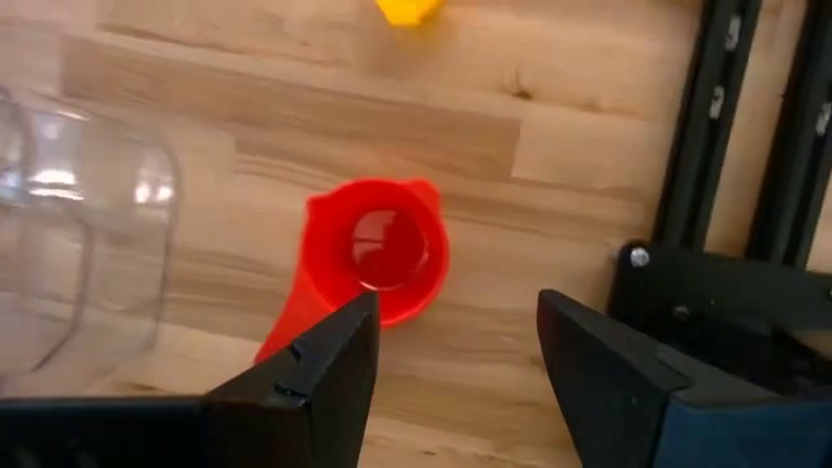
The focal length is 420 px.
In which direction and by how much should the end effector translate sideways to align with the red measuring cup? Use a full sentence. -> Measured left/right from the fingertips, the red measuring cup sits 42 millimeters left.
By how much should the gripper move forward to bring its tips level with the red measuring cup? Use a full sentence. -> Looking down the gripper's axis, the fingertips are behind the red measuring cup by 144 millimeters.
